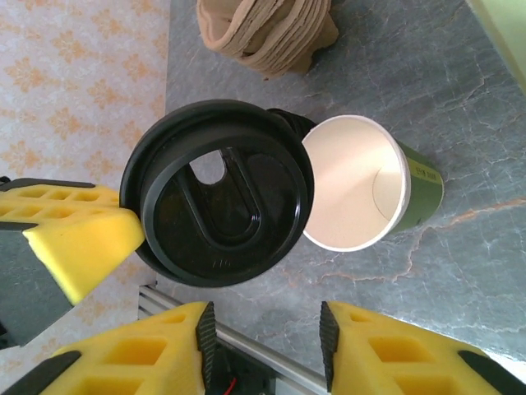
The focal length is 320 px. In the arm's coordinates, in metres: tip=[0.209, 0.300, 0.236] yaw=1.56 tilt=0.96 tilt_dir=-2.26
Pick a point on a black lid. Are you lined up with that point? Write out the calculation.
Black lid: pixel (216, 234)
Spot straight below the gripper: (486, 257)
Offset right in the image ≈ -0.048 m
Offset up in the image ≈ 0.021 m
Image right, in the arm's axes = (cos(yaw), sin(yaw)) = (cos(1.56), sin(1.56)) = (0.011, 1.000)
Image up, in the arm's axes = (-sin(yaw), cos(yaw)) = (-1.000, 0.011)
Move = offset right × image right + offset up × image up = -0.048 × (0.011, 1.000) + 0.021 × (-1.000, 0.011) = (-0.022, -0.048) m
Target = tip + move = (0.209, 0.300) + (-0.022, -0.048) = (0.187, 0.252) m
Distance to move = √((-0.022)² + (-0.048)²) = 0.053 m
Lined up (within 0.02 m)? 0.053 ≥ 0.02, so no
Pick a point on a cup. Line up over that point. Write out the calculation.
Cup: pixel (376, 188)
Spot straight below the gripper: (486, 257)
Offset right in the image ≈ -0.083 m
Offset up in the image ≈ 0.058 m
Image right, in the arm's axes = (cos(yaw), sin(yaw)) = (cos(1.56), sin(1.56)) = (0.011, 1.000)
Image up, in the arm's axes = (-sin(yaw), cos(yaw)) = (-1.000, 0.011)
Move = offset right × image right + offset up × image up = -0.083 × (0.011, 1.000) + 0.058 × (-1.000, 0.011) = (-0.059, -0.082) m
Target = tip + move = (0.209, 0.300) + (-0.059, -0.082) = (0.150, 0.218) m
Distance to move = √((-0.059)² + (-0.082)²) = 0.101 m
Lined up before the move (within 0.02 m)? 0.101 ≥ 0.02, so no
